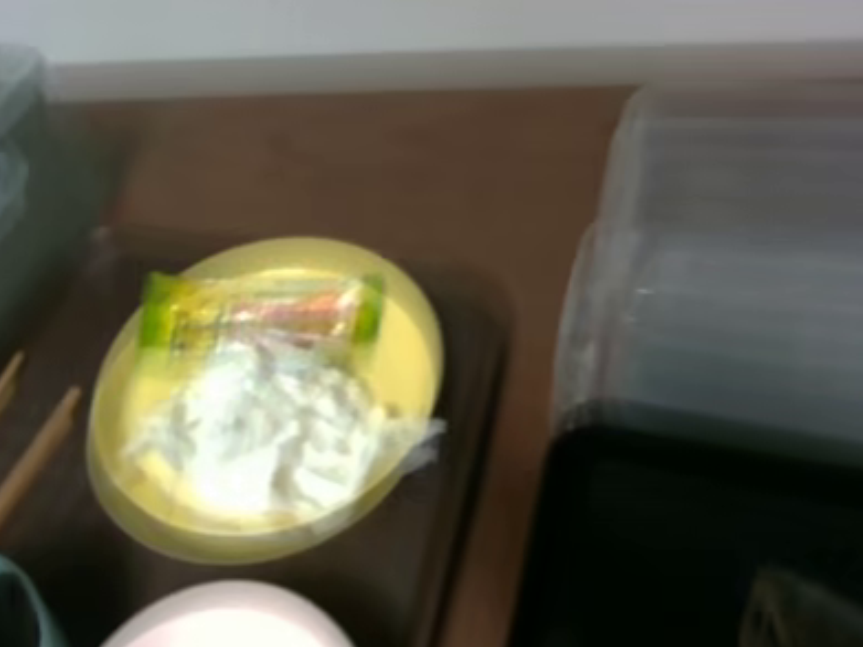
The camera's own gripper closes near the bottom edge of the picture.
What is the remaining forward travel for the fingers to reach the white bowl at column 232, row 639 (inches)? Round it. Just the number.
5
